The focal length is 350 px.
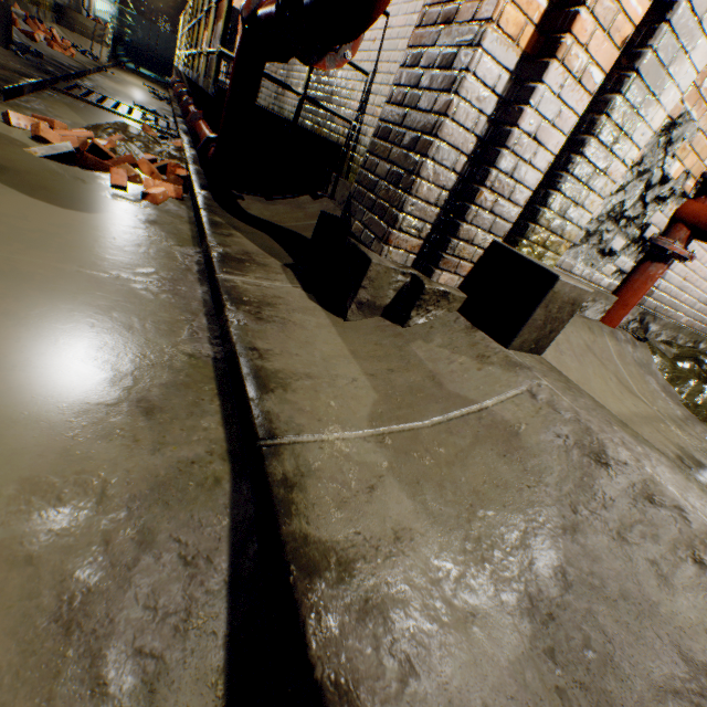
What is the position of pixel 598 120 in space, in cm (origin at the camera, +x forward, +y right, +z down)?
(177, 123, -116)

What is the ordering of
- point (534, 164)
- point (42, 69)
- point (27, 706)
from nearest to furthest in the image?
1. point (27, 706)
2. point (534, 164)
3. point (42, 69)

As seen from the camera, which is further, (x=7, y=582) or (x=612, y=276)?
(x=612, y=276)

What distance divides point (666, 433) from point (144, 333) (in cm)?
319

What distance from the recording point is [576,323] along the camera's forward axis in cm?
270

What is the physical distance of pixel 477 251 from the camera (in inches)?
81.7

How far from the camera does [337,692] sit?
0.72 metres

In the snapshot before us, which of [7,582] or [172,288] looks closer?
[7,582]

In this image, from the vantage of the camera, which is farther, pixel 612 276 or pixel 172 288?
pixel 612 276

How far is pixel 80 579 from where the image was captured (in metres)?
0.84

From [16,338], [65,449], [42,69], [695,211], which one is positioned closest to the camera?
[65,449]

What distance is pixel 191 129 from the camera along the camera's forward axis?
4754 millimetres

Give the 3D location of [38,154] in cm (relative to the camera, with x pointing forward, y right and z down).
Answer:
(275, -245, -155)

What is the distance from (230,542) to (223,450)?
0.31m

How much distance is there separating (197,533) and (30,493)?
42 centimetres

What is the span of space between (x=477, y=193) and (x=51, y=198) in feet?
8.60

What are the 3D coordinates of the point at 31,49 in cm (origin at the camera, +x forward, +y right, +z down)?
(615, -560, -529)

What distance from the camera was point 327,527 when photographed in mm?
1002

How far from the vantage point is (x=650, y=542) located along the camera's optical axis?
1.15m

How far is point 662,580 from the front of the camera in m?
1.07

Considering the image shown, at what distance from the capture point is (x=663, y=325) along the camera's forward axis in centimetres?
371

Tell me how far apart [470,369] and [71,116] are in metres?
5.45

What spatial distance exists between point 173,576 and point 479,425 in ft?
3.96
